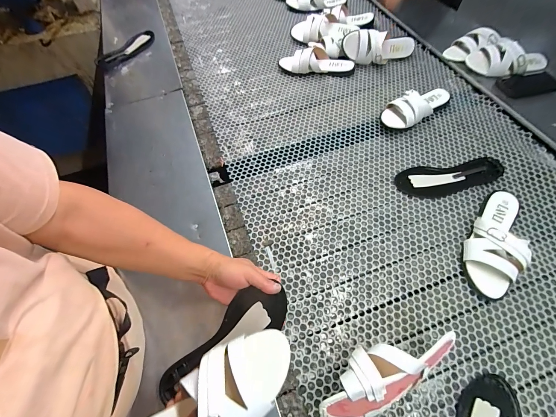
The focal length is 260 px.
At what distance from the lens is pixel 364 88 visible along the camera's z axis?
839 mm

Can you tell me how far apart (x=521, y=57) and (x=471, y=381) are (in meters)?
0.864

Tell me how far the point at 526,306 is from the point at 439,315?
167mm

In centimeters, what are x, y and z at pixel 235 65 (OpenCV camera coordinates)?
(-15.3, -51.5, 93.0)

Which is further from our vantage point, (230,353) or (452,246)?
(452,246)

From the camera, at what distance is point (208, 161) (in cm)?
69.4

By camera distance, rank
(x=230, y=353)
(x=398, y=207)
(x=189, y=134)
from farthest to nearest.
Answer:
1. (x=189, y=134)
2. (x=398, y=207)
3. (x=230, y=353)

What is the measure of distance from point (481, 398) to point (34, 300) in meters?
0.633

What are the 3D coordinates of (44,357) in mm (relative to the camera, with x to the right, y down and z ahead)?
(-202, 129, 224)

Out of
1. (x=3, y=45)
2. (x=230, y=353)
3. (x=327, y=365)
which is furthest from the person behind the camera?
(x=3, y=45)

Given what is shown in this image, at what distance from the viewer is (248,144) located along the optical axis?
28.31 inches

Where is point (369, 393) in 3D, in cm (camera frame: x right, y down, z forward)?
(13.4, 27.1, 37.9)

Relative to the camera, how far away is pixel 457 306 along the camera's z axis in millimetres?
499

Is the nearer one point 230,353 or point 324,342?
point 230,353

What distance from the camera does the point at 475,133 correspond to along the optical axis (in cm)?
71.5

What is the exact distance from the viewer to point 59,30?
108.2cm

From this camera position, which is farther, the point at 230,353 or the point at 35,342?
the point at 230,353

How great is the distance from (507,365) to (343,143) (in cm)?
56.9

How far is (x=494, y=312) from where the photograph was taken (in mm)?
488

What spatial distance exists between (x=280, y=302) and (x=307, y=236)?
20.2 centimetres

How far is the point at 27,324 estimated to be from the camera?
226mm

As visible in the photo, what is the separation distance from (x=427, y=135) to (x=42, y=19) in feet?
5.097

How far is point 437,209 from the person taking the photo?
602 mm
